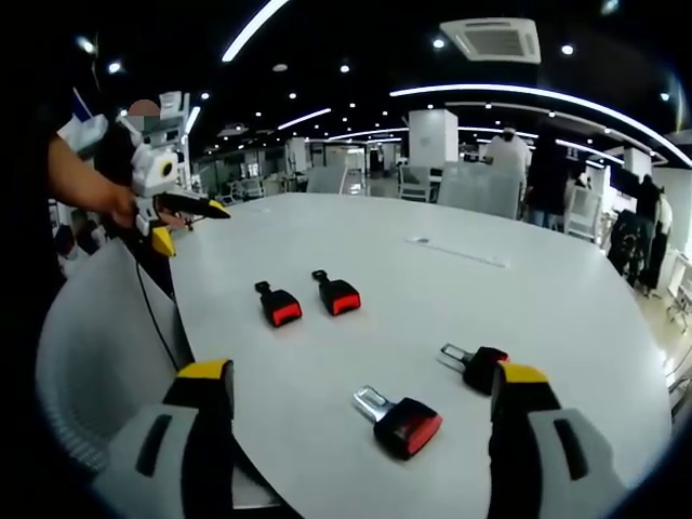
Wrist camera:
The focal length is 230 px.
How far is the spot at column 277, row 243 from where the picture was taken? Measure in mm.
Approximately 664 mm.
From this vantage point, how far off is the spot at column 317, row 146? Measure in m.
Approximately 5.834 m.
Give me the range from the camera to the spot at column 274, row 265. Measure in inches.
Approximately 20.4 in.
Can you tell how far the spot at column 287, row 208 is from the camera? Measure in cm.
Approximately 120.0 cm.
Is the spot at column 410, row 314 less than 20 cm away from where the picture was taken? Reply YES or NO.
NO.
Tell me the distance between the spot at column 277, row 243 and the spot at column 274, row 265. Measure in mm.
Approximately 167 mm.
